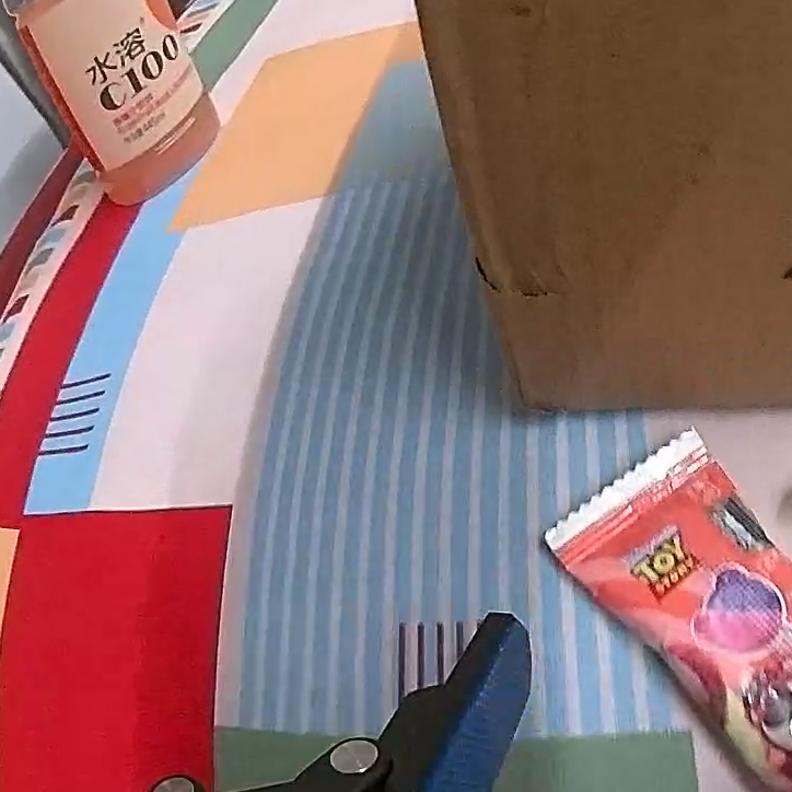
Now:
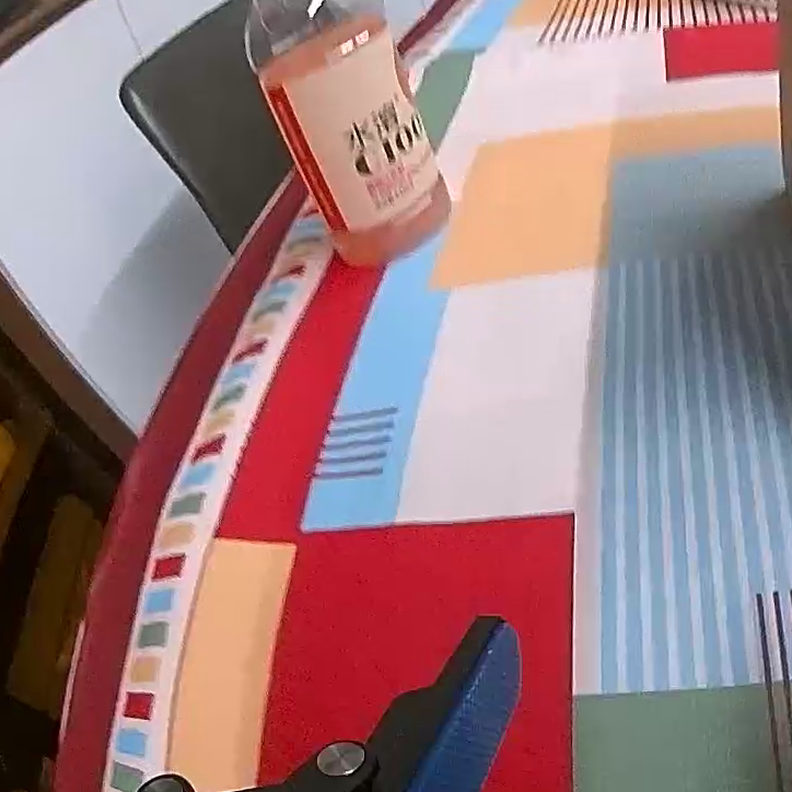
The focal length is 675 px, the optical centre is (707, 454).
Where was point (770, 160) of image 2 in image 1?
hidden
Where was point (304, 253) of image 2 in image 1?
[80, 192]
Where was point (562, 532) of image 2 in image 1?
[219, 528]
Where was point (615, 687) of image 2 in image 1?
[251, 721]
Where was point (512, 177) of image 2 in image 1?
[282, 93]
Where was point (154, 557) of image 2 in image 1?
out of view
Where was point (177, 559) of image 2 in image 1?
out of view
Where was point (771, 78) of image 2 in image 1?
out of view
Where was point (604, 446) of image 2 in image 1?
[273, 424]
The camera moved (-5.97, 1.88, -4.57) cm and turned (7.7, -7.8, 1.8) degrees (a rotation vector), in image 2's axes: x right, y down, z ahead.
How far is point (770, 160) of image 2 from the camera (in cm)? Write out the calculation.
Match in image 1: hidden, so can't triangulate
Depth ≈ 29.9 cm
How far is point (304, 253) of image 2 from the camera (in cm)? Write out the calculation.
Match in image 1: (80, 192)
Lens distortion: too large to triangulate
Depth ≈ 29.0 cm
